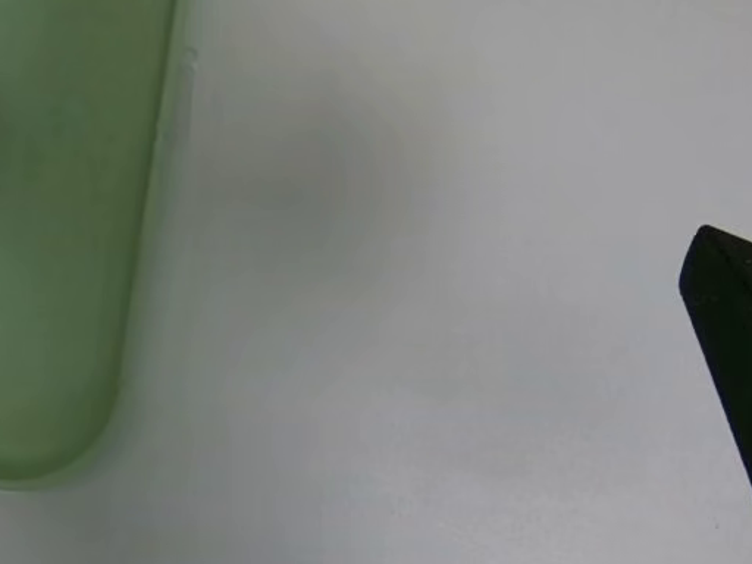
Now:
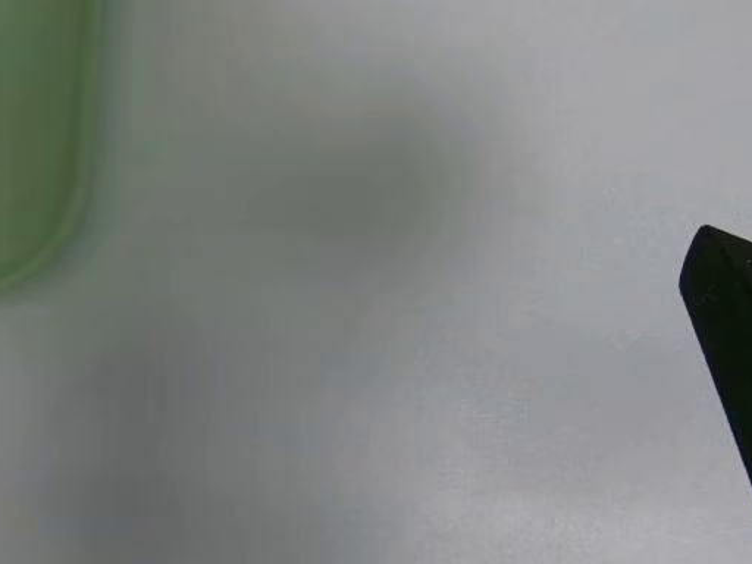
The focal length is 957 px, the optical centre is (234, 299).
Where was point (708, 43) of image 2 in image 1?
[653, 324]
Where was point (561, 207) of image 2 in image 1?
[526, 451]
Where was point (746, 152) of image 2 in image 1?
[681, 417]
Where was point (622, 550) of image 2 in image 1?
out of view
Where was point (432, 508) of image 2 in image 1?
out of view
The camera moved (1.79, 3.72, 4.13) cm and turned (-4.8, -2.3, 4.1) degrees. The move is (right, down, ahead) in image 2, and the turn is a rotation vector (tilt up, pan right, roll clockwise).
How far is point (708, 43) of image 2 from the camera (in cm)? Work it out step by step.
Same point in image 1: (653, 324)
Lens distortion: small
Without the rotation = (653, 324) rotated by (4.8, 2.3, -4.1) degrees = (699, 211)
Shift in y = 211 - 43 = 168 px
Pixels from centre = 211 - 299 = -88 px
Depth = (focal length * move down - pixels from centre * move ahead) / shift = (957 * 3.72 - (-88) * 4.13) / 168 = (3560.04 - (-363.44)) / 168 = 3923.48 / 168 = 23.4 cm
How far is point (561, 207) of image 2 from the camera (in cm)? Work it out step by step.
Same point in image 1: (526, 451)
Lens distortion: small
Without the rotation = (526, 451) rotated by (4.8, 2.3, -4.1) degrees = (573, 349)
Shift in y = 349 - 207 = 142 px
Pixels from centre = 349 - 299 = 50 px
Depth = (focal length * move down - pixels from centre * move ahead) / shift = (957 * 3.72 - 50 * 4.13) / 142 = (3560.04 - 206.5) / 142 = 3353.54 / 142 = 23.6 cm
